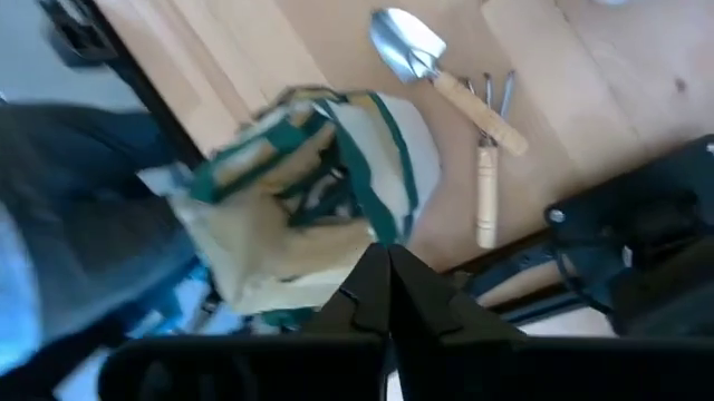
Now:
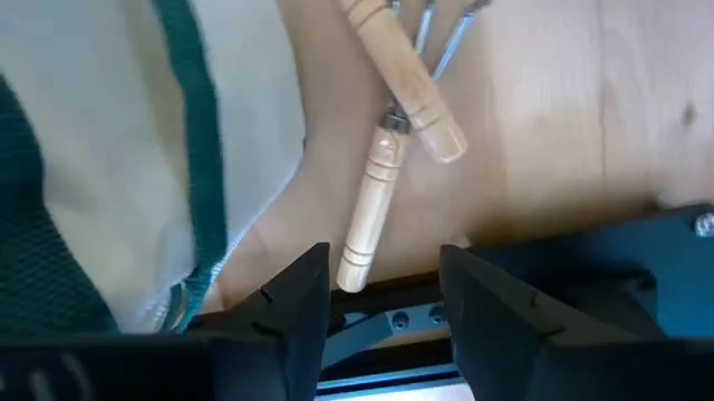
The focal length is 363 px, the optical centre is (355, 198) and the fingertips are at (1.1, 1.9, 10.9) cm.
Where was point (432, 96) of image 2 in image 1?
[500, 123]
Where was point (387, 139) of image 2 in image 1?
[485, 152]
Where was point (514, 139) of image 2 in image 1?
[564, 134]
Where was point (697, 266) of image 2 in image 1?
out of view
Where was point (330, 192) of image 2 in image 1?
[461, 191]
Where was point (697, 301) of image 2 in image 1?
out of view
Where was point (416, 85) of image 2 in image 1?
[489, 119]
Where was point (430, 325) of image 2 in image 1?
[543, 259]
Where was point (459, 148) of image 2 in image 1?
[523, 145]
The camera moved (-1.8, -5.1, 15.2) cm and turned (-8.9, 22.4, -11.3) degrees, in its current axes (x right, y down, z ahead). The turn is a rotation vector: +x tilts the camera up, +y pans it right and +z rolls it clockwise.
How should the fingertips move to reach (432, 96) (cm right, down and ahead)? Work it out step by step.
Same point in image 1: (500, 123)
Lens distortion: small
Corrected for the turn = (500, 123) rotated by (8.9, -22.4, 11.3) degrees = (371, 86)
Parallax in x = 371 - 432 = -61 px
Pixels from centre = 371 - 355 = 16 px
Depth = (focal length * move right - pixels from centre * move ahead) / parallax = (363 * (-1.8) - 16 * 15.2) / (-61) = (-653.4 - 243.2) / (-61) = -896.6 / (-61) = 14.7 cm
Right of the camera = (x - centre x) * depth / focal length = (432 - 355) * 14.7 / 363 = 3.1 cm
Down from the camera = (y - centre y) * depth / focal length = (96 - 198) * 14.7 / 363 = -4.1 cm
From the fingertips = (right, down, depth) - fingertips = (3.1, -4.1, 14.7) - (1.1, 1.9, 10.9) = (2.0, -6.0, 3.8) cm
Between the fingers? no
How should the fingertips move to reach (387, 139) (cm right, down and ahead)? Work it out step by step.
Same point in image 1: (485, 152)
Lens distortion: small
Corrected for the turn = (485, 152) rotated by (8.9, -22.4, 11.3) degrees = (352, 110)
Parallax in x = 352 - 387 = -35 px
Pixels from centre = 352 - 355 = -3 px
Depth = (focal length * move right - pixels from centre * move ahead) / parallax = (363 * (-1.8) - (-3) * 15.2) / (-35) = (-653.4 - (-45.6)) / (-35) = -607.8 / (-35) = 17.4 cm
Right of the camera = (x - centre x) * depth / focal length = (387 - 355) * 17.4 / 363 = 1.5 cm
Down from the camera = (y - centre y) * depth / focal length = (139 - 198) * 17.4 / 363 = -2.8 cm
From the fingertips = (right, down, depth) - fingertips = (1.5, -2.8, 17.4) - (1.1, 1.9, 10.9) = (0.4, -4.7, 6.5) cm
Between the fingers? no
